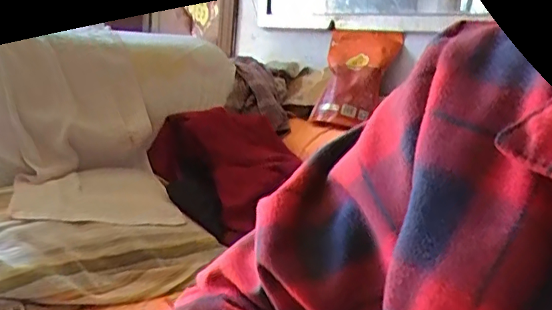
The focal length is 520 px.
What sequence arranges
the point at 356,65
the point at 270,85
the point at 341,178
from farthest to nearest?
the point at 270,85 > the point at 356,65 > the point at 341,178

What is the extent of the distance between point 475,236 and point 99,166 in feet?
3.291

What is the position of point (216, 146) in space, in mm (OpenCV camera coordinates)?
(-136, -19, 1200)

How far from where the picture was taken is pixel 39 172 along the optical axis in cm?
97.8

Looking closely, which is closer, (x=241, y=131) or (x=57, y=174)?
(x=57, y=174)

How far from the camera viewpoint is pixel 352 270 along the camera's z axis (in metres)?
0.263

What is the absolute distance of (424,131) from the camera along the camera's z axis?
0.242 meters

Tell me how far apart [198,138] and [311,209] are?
2.999ft

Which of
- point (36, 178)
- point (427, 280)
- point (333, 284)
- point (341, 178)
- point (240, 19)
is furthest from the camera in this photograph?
point (240, 19)

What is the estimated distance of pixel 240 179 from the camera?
119.9cm

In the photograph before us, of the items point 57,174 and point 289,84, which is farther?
point 289,84

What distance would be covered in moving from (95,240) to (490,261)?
775mm

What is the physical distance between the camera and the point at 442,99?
24.3cm

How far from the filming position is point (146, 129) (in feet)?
3.832

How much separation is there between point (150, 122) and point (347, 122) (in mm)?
464

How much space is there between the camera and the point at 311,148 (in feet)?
4.100

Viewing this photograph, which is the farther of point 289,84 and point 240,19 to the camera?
point 240,19

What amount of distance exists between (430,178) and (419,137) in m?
0.023

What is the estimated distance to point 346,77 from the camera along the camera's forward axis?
1.295 m

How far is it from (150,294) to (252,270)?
1.890 feet

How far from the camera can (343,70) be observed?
1306 mm

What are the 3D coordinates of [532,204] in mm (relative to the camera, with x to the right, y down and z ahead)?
(103, 20, 209)

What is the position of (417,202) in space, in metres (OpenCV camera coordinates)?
(0.062, 0.021, 0.228)
